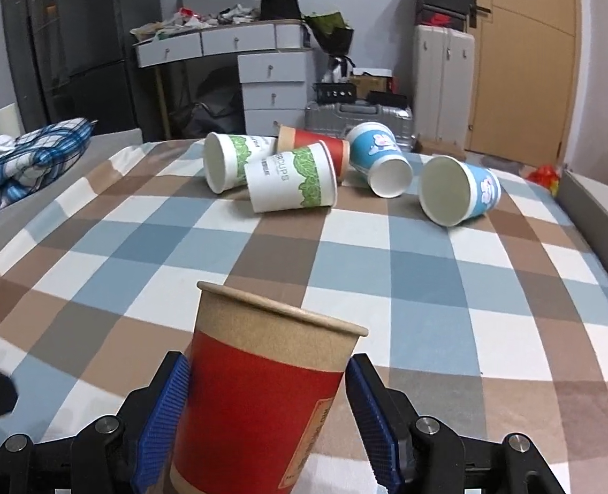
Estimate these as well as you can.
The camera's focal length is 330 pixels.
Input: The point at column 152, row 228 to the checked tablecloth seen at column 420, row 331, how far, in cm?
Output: 27
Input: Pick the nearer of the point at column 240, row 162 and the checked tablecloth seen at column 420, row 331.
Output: checked tablecloth seen at column 420, row 331
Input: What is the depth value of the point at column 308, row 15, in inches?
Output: 57
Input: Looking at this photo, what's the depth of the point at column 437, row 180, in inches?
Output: 12
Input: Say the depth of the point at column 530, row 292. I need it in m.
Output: 0.24
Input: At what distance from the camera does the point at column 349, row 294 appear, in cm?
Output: 24
